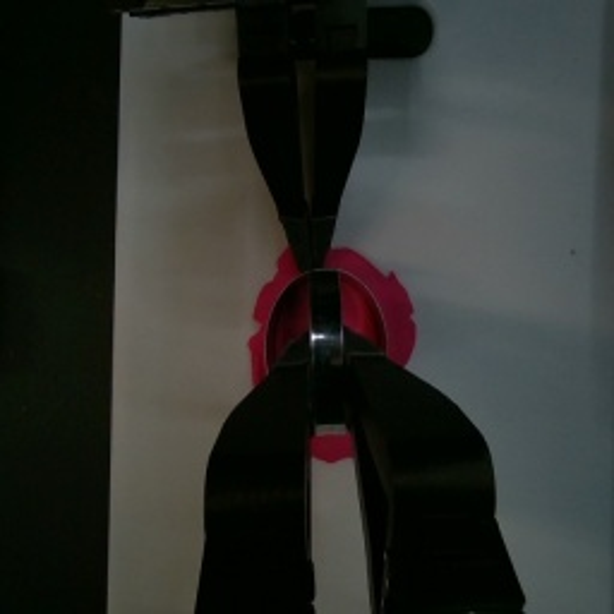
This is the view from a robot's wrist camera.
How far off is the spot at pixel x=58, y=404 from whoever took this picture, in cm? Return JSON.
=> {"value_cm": 21.5}
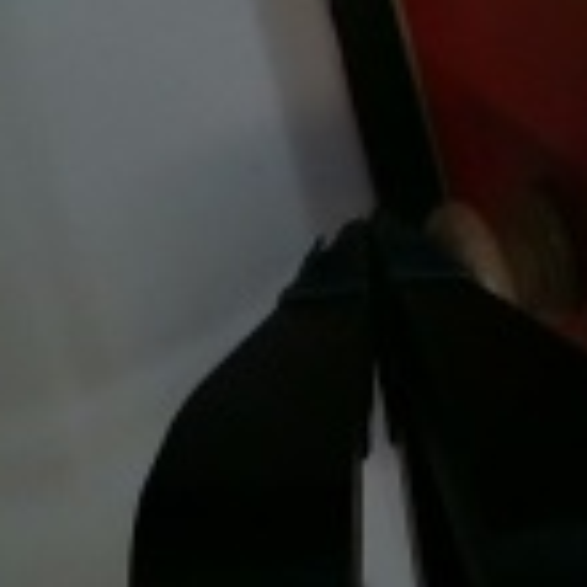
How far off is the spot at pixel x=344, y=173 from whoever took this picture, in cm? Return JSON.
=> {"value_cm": 17.9}
